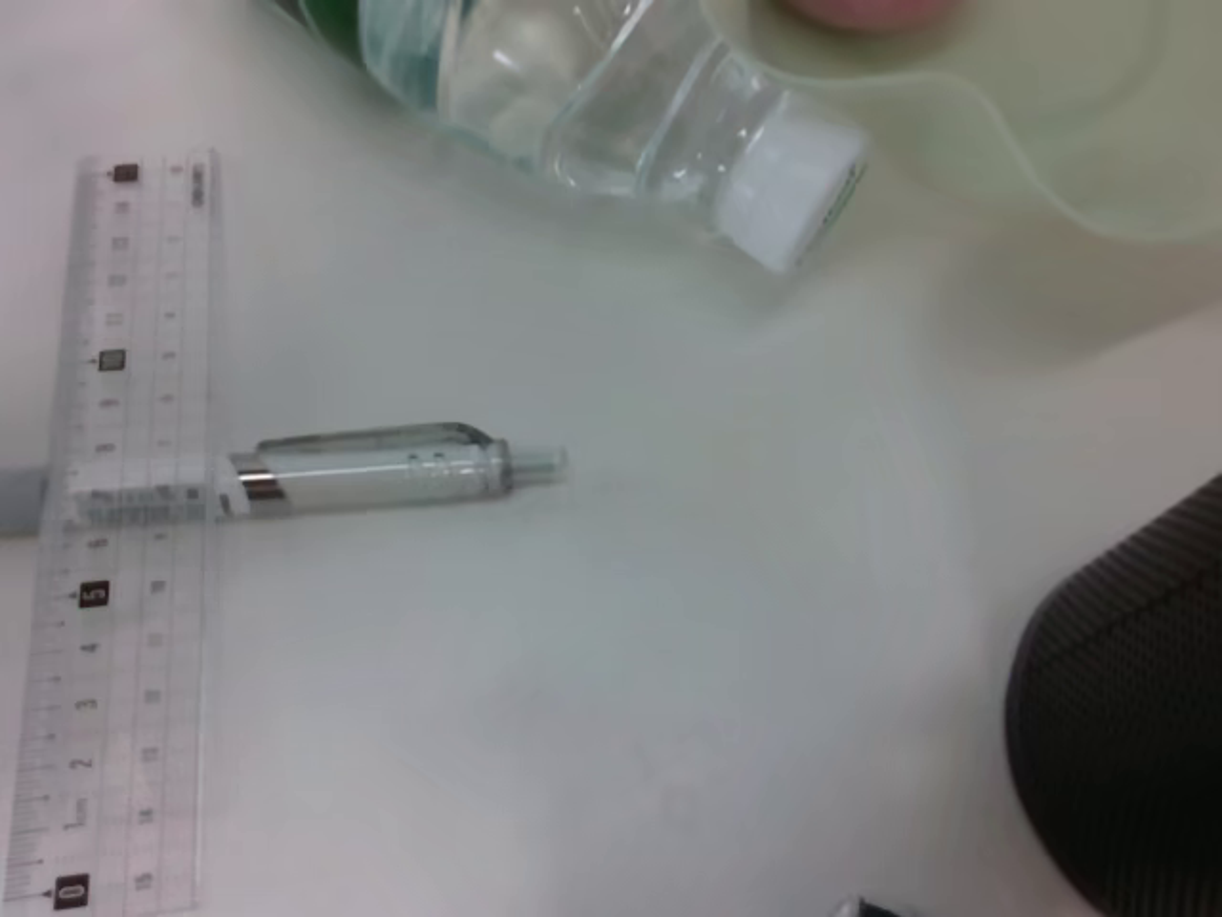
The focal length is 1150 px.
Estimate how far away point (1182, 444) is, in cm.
24.9
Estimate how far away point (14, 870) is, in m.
0.198
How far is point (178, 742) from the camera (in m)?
0.208
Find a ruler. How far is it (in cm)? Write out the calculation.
Position in the image: (117, 533)
Edges: (41, 530), (216, 540)
Apparent size = √((216 - 41)² + (540 - 530)²) = 175 px
Physical size ≈ 3.2 cm
Distance = focal length · physical size / apparent size = 1150 · 3.2 / 175 = 21.0 cm
